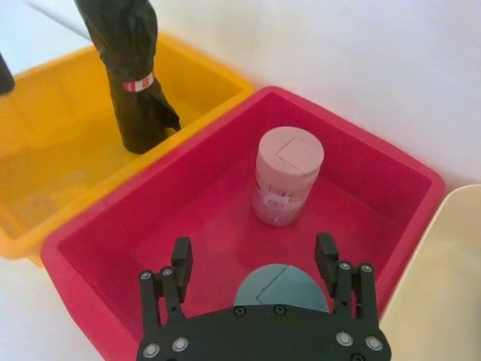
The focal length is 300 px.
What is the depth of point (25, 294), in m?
0.225
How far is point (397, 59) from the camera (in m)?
0.222
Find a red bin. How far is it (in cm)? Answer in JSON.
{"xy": [361, 173], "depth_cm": 27.1}
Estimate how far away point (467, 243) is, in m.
0.257
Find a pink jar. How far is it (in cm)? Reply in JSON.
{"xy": [287, 177], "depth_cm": 21.1}
